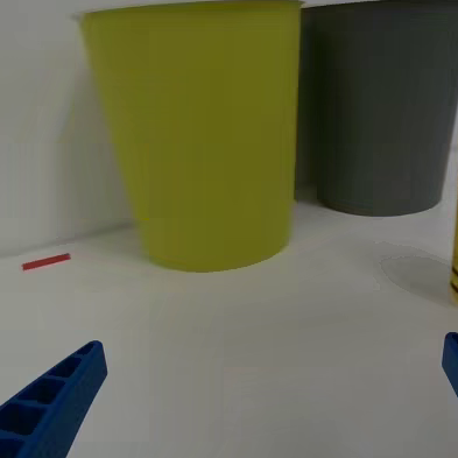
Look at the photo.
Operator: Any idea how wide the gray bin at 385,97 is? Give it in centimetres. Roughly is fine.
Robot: 16 centimetres
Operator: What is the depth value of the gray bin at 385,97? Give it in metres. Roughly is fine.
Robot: 0.48 metres
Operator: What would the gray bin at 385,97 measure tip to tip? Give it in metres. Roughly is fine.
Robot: 0.23 metres
